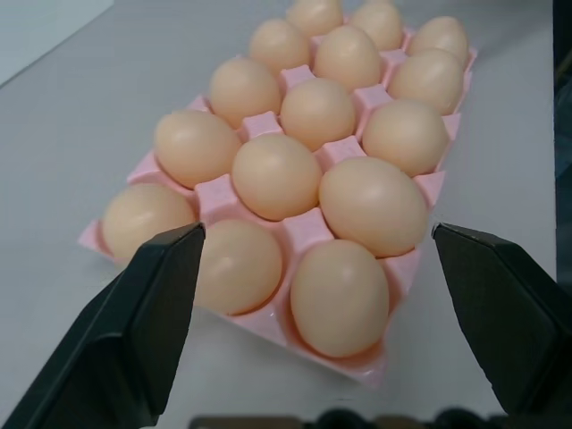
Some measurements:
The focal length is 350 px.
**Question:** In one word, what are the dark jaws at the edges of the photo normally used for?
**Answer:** Gripping

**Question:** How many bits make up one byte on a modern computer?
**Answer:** Eight bits

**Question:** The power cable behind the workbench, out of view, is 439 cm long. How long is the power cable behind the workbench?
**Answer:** 439 cm

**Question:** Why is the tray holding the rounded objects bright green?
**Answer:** The tray is actually pink, not bright green.

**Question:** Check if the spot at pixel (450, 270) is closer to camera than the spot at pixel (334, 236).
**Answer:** yes

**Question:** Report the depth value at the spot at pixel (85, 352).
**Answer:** around 5.7 cm

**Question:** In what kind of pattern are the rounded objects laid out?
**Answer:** Rows in a grid

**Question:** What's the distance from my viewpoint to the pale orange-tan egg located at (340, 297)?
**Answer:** around 12.0 cm

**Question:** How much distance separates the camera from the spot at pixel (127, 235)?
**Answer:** around 13.6 cm

